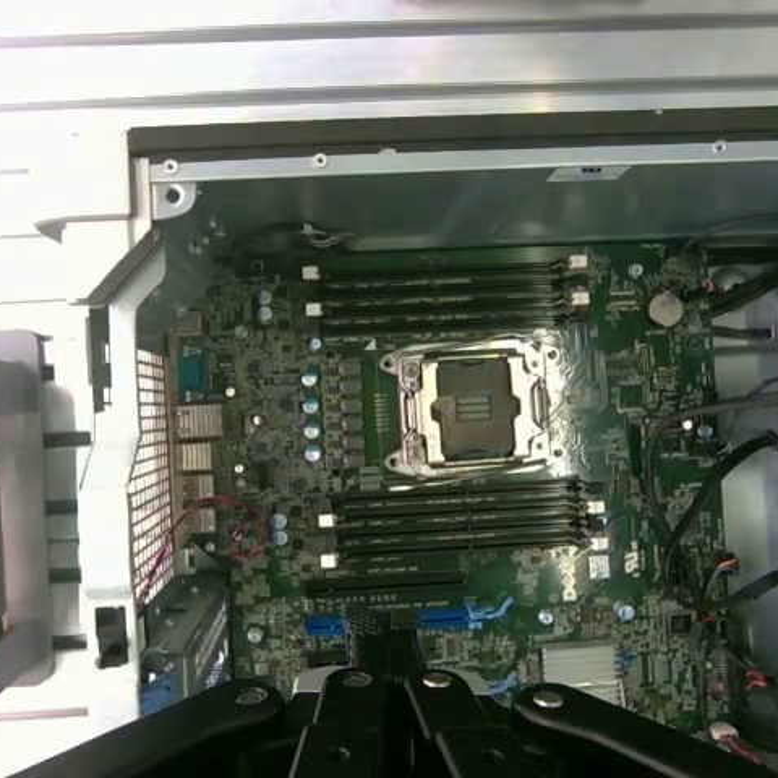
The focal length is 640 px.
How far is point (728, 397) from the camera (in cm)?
37.2
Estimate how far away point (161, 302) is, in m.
0.26
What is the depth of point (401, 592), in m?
0.36
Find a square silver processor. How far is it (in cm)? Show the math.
Location: (475, 404)
Edges: (401, 414), (547, 399)
Size in the image = √((547 − 401)² + (414 − 399)²) = 147 px
Actual size ≈ 8.4 cm
Depth = focal length × actual size ÷ size in the image = 640 × 8.4 ÷ 147 = 36.6 cm
